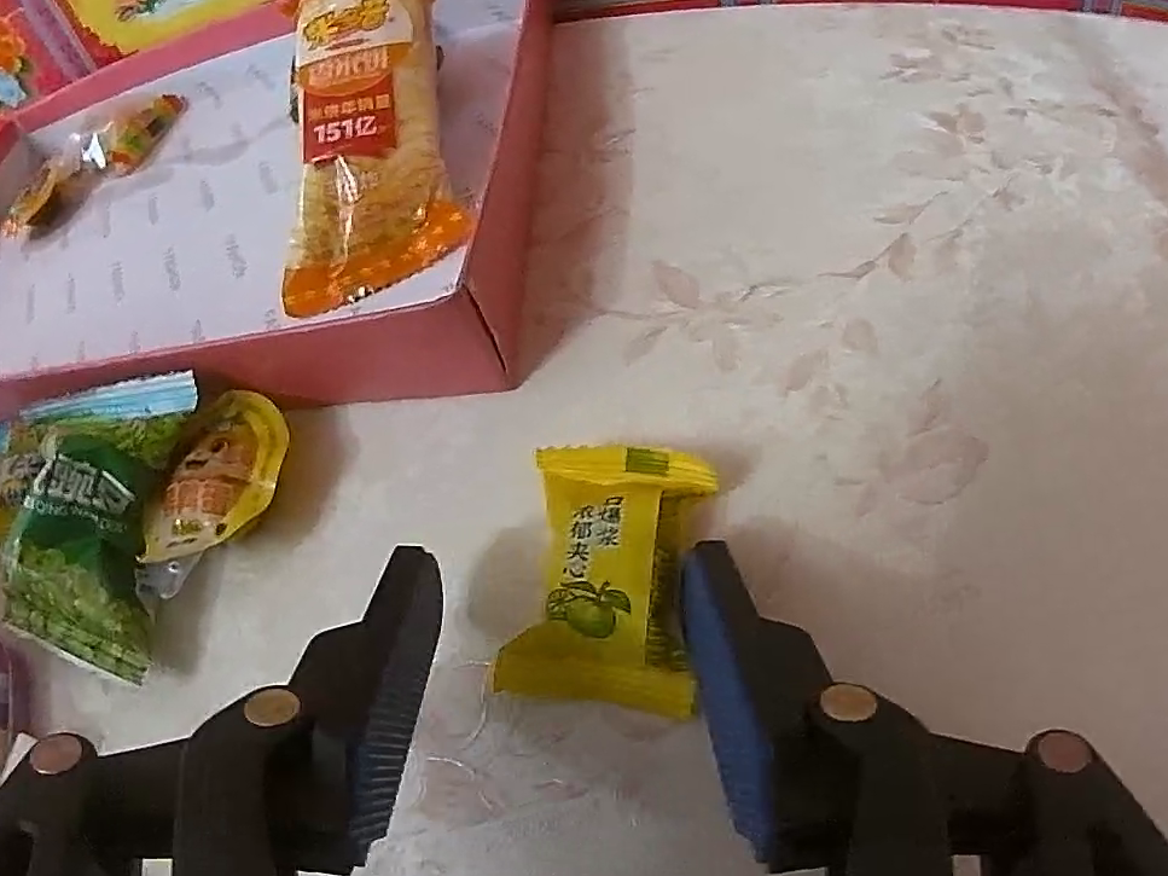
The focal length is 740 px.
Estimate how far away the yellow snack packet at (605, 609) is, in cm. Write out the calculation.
Real size ≈ 4.3 cm
Edge pixels: (592, 699), (631, 448)
Size in pixels = √((631 - 592)² + (699 - 448)²) = 254 px
Distance = focal length · real size / size in pixels = 740 · 4.3 / 254 = 12.5 cm
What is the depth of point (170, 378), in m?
0.146
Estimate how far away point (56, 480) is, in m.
0.129
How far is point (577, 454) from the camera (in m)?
0.128
